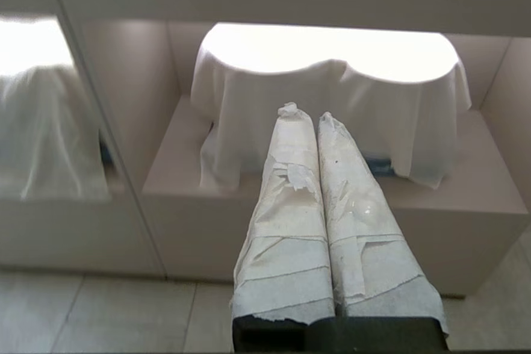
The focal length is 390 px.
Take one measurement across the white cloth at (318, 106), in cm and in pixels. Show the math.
Real size ≈ 59.1 cm
Edges: (193, 106), (469, 106)
Size in pixels = 469 - 193 = 276 px
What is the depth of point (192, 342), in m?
1.011
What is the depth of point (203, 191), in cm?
83.9
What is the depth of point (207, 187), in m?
0.845
